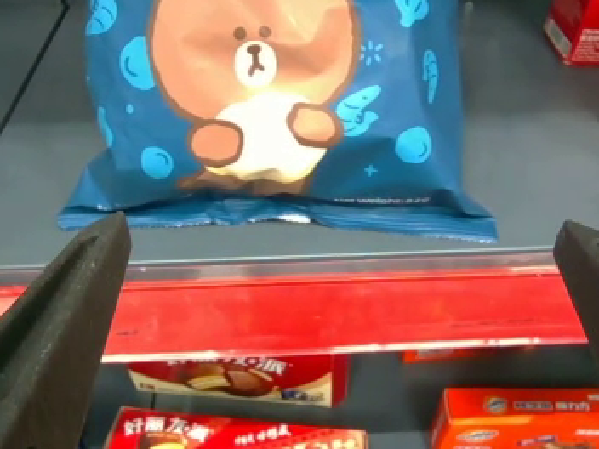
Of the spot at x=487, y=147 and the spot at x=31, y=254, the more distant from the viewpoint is the spot at x=487, y=147.
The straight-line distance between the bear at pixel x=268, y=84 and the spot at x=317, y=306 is 10.7 cm.
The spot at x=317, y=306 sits 27.0 cm from the camera.
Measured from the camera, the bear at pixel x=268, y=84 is 23.6 cm away.
